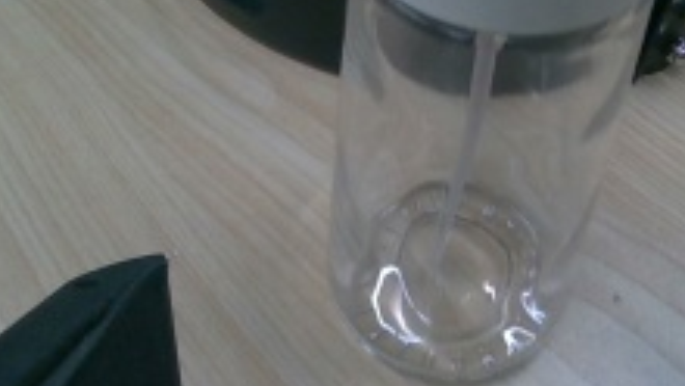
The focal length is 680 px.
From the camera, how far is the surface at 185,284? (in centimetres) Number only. 18.4
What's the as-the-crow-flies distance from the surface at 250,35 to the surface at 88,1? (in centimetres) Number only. 5.9
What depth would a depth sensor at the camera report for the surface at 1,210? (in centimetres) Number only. 20.0
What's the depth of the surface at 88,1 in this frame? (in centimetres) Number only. 24.7
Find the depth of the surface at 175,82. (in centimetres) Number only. 22.5
